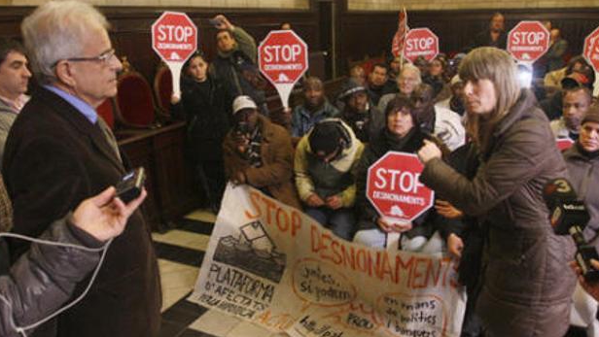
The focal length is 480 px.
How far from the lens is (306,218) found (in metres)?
3.10

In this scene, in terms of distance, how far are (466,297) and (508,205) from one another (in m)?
1.05

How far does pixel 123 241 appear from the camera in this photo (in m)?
1.58

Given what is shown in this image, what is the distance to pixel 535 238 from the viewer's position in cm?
173

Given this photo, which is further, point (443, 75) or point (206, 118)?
point (443, 75)

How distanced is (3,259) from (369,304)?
6.34ft

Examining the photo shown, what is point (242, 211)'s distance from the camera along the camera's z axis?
3435 millimetres

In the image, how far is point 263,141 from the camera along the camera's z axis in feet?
12.3

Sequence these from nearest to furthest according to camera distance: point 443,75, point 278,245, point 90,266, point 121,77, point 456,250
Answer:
point 90,266 < point 456,250 < point 278,245 < point 121,77 < point 443,75

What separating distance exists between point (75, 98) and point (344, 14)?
8965mm

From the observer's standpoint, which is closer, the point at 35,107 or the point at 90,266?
the point at 90,266

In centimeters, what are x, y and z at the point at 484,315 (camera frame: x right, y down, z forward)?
(78, 62, 193)

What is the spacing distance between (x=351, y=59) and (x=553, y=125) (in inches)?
286

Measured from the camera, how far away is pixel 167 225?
4.73m

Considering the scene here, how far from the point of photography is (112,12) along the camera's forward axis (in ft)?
16.8

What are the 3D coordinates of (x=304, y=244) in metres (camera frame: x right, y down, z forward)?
(0.04, 0.50, 3.14)

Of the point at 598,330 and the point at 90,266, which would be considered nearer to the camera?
the point at 90,266

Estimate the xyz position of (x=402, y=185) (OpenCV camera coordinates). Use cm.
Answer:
(60, 10, 274)

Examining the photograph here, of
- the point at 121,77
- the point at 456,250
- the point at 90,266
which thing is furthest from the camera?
the point at 121,77

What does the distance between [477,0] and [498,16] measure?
309 cm

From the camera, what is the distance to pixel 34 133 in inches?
57.3

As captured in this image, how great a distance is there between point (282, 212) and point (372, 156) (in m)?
0.71

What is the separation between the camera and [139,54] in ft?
18.0
